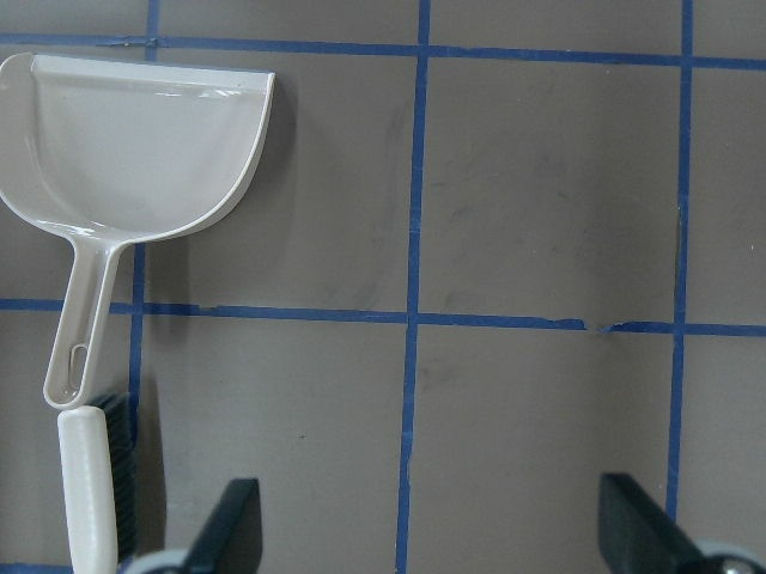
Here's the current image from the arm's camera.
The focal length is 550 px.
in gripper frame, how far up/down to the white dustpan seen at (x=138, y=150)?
14.8cm up.

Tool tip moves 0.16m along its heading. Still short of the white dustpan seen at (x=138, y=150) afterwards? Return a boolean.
True

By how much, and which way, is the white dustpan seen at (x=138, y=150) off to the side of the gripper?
23.1cm to the left.

